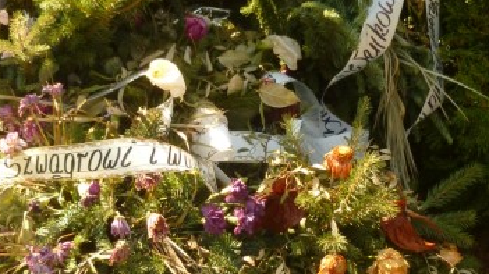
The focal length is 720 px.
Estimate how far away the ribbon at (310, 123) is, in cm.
171.2
